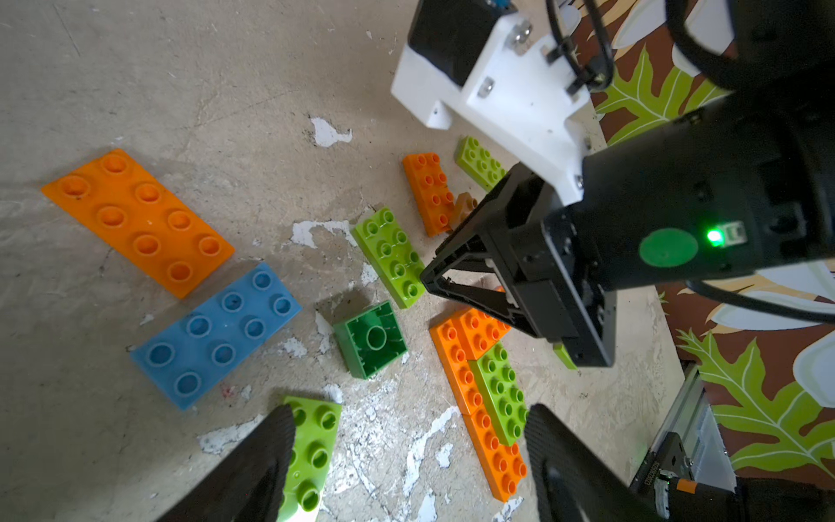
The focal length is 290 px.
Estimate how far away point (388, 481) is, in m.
0.176
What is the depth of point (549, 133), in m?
0.119
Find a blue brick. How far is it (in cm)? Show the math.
Pixel: (189, 356)
Edges: (196, 308), (242, 360)
Span in the image = sqrt((242 - 196)**2 + (360 - 308)**2) = 69 px
True span ~ 3.1 cm
Distance from the camera = focal length * true span / span in the image = 290 * 3.1 / 69 = 13.0 cm
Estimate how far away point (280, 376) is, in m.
0.156
